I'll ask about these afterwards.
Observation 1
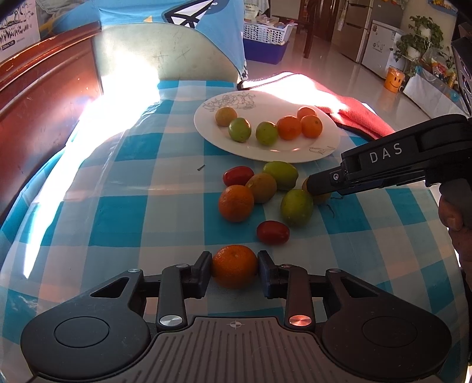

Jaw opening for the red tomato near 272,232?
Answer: around 1.1 inches
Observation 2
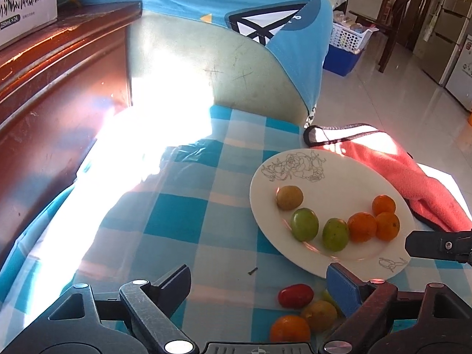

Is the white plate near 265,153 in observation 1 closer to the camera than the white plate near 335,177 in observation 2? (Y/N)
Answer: Y
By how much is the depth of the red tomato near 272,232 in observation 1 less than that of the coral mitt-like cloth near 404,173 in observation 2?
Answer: 6.7 inches
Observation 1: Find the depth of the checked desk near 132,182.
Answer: around 8.7 inches
